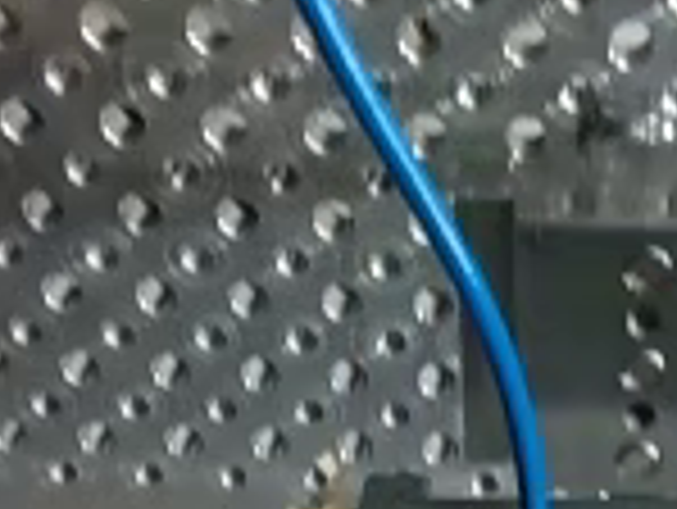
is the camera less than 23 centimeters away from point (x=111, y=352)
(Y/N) N
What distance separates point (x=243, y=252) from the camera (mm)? 298 millimeters
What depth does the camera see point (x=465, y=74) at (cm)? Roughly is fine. 27 centimeters
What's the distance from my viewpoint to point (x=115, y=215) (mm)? 298 millimeters
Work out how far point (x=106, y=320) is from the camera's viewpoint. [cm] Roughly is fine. 31 centimeters
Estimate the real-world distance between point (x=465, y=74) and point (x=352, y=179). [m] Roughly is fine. 0.03 meters
